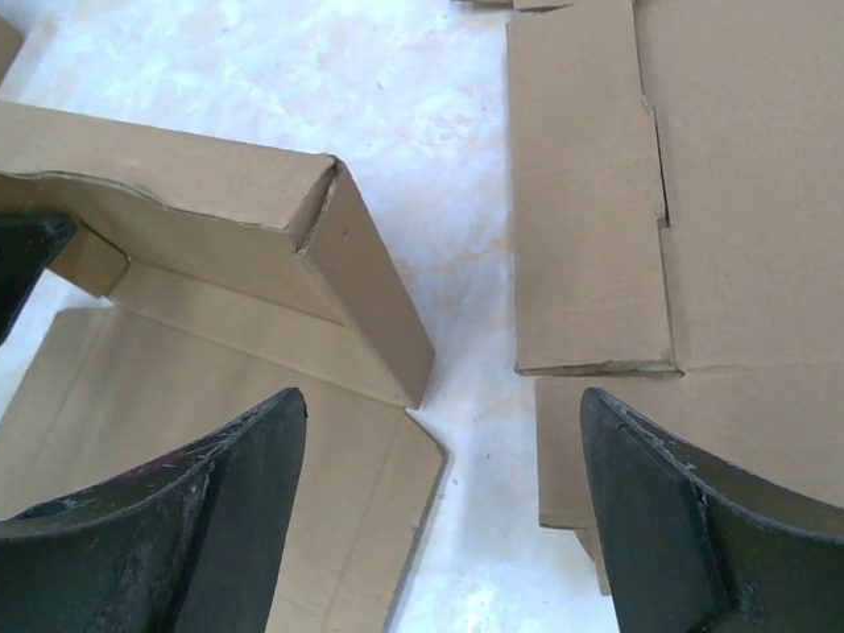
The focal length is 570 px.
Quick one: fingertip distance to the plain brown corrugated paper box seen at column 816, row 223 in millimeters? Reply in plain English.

Looks like 175 mm.

